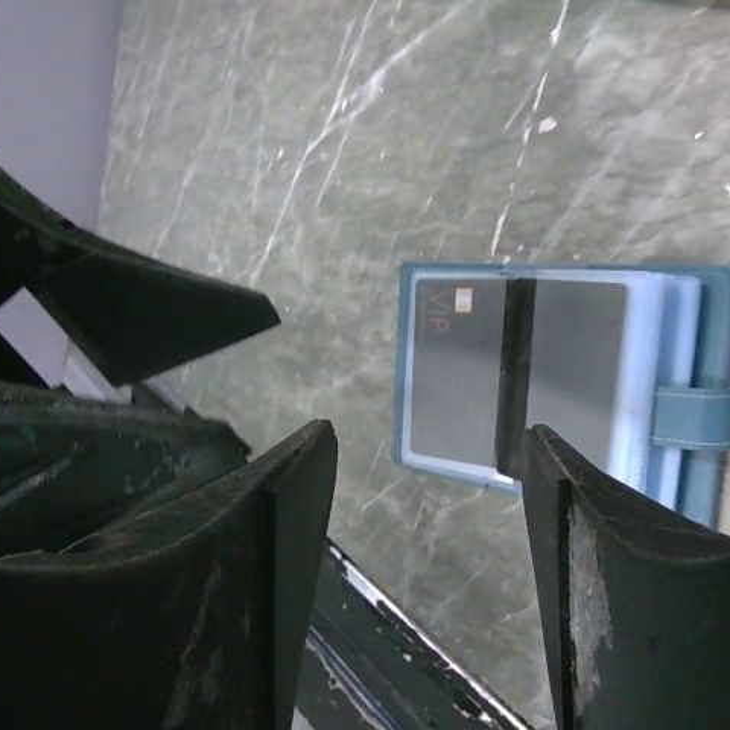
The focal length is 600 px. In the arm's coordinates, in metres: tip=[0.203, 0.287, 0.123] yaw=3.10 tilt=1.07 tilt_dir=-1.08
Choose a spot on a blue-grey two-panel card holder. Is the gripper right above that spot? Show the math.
Blue-grey two-panel card holder: pixel (698, 417)
Going straight down, the gripper lands at: (620, 403)
Error right in the picture ≈ 0.028 m
Error up in the picture ≈ -0.003 m
Picture right, in the arm's axes = (cos(yaw), sin(yaw)) = (cos(3.10), sin(3.10)) = (-0.999, 0.042)
Picture up, in the arm's axes = (-sin(yaw), cos(yaw)) = (-0.042, -0.999)
Move = error right × picture right + error up × picture up = 0.028 × (-0.999, 0.042) + (-0.003) × (-0.042, -0.999) = (-0.028, 0.004) m
New position = tip + move = (0.203, 0.287) + (-0.028, 0.004) = (0.175, 0.291) m
Length of the move = √((-0.028)² + 0.004²) = 0.028 m
Lined up (within 0.02 m)? 0.028 ≥ 0.02, so no
